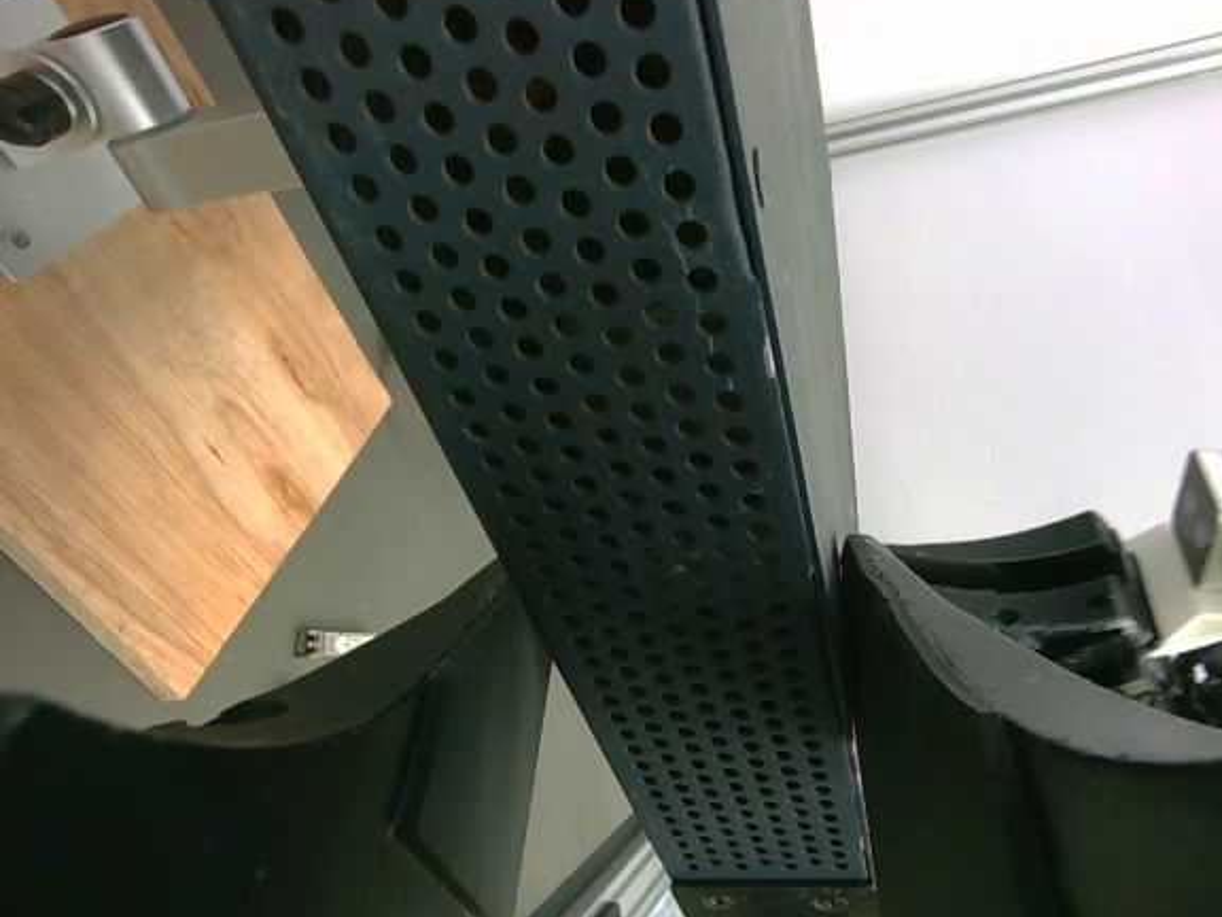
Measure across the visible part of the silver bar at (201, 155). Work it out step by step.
Real span ≈ 3.0 cm
Edges: (192, 116), (213, 201)
Span in pixels = √((213 − 192)² + (201 − 116)²) = 88 px
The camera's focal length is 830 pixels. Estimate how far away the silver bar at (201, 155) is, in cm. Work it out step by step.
Distance = focal length × real span ÷ span in pixels = 830 × 3.0 ÷ 88 = 28.3 cm
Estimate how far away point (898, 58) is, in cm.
84.9
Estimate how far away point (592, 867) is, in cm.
73.4
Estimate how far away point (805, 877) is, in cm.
16.6
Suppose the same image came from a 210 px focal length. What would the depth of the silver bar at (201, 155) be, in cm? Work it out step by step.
Distance = focal length × real span ÷ span in pixels = 210 × 3.0 ÷ 88 = 7.2 cm
